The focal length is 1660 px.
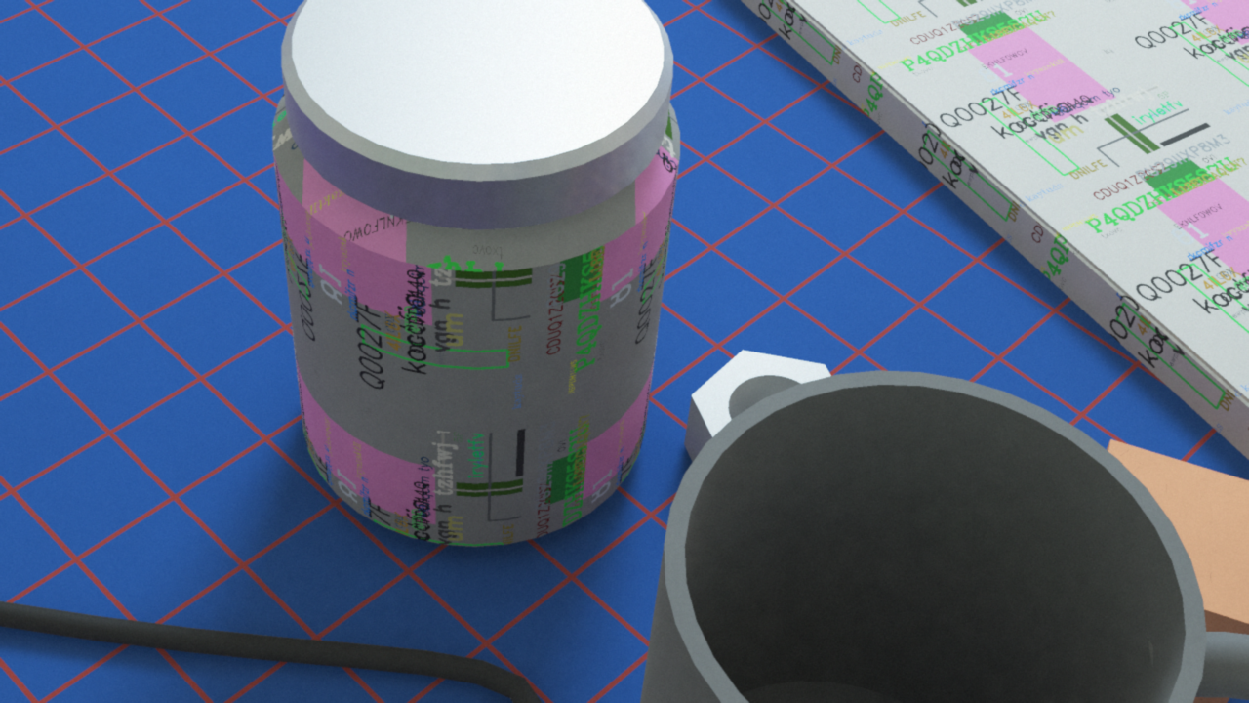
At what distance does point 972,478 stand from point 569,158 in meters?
0.086

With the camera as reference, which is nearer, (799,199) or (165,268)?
(165,268)

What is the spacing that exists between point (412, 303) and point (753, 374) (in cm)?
10.0

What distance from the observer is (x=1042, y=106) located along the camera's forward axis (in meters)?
0.444

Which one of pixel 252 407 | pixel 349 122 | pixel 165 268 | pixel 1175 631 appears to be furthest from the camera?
pixel 165 268

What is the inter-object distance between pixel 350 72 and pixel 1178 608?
0.160 metres

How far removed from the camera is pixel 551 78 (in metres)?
0.289

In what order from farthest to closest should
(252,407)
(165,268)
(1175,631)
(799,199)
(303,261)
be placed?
1. (799,199)
2. (165,268)
3. (252,407)
4. (303,261)
5. (1175,631)

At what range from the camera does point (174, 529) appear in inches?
13.66

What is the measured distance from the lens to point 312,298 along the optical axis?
0.308m

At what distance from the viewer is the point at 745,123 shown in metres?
0.452

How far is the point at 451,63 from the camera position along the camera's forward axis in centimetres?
29.0

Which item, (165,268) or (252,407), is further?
(165,268)

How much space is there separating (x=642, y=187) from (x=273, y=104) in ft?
0.585

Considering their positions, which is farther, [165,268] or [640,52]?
[165,268]

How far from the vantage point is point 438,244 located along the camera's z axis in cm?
28.4

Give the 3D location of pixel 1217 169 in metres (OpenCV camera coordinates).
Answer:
(0.154, -0.047, 0.432)

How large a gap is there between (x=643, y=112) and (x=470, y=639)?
0.379 ft

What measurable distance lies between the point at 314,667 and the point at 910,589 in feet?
0.386

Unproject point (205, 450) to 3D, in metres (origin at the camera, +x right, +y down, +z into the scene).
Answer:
(-0.092, 0.022, 0.362)

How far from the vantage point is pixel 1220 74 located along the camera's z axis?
460mm

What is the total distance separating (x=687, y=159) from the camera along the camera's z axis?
1.442ft

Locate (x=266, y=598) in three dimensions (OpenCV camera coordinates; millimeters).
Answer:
(-73, 50, 337)
